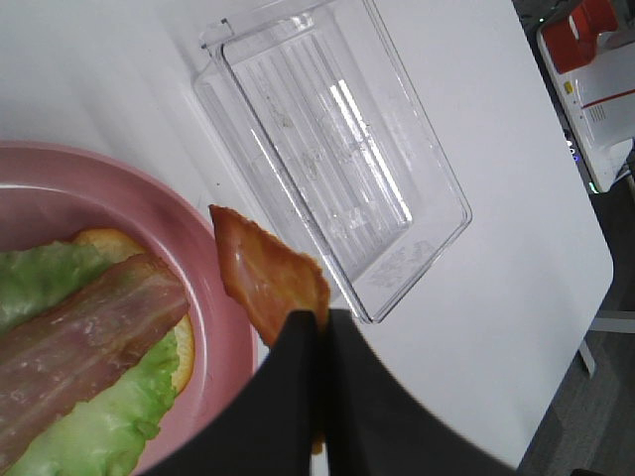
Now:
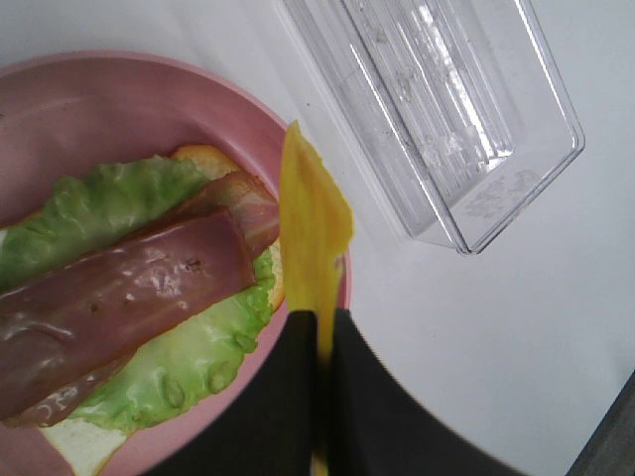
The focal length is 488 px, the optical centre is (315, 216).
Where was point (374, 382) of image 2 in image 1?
on the gripper
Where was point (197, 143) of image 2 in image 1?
[101, 227]
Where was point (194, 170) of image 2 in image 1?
[96, 254]
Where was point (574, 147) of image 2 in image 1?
[463, 219]
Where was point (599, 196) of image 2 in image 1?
[493, 261]
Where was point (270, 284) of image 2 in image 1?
[174, 365]
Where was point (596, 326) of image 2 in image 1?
[499, 383]
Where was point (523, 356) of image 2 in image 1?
hidden
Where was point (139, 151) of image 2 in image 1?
[39, 235]
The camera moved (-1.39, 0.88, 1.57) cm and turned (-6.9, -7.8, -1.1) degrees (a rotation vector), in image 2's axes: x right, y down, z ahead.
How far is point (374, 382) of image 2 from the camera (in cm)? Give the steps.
In image 1: it moves with the camera, so can't triangulate
Depth by eye ≈ 8.4 cm
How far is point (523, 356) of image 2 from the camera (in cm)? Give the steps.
In image 1: hidden, so can't triangulate
Depth by eye ≈ 37.7 cm
